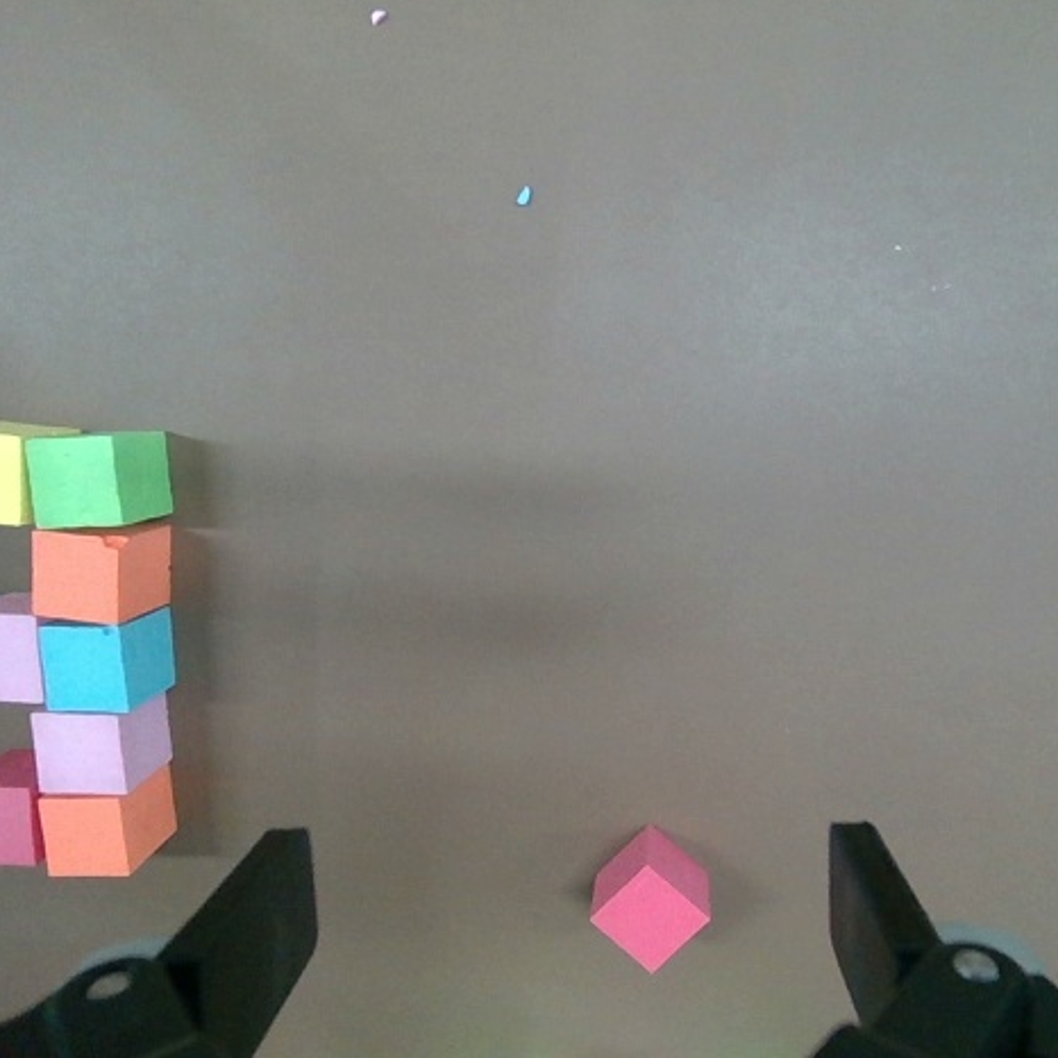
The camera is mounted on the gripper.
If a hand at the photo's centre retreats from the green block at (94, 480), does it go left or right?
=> Right
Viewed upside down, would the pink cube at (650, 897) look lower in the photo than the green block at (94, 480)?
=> No
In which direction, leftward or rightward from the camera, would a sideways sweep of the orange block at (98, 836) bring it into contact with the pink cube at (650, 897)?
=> Rightward
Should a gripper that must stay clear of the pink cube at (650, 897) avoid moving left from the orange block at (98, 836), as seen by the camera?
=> No
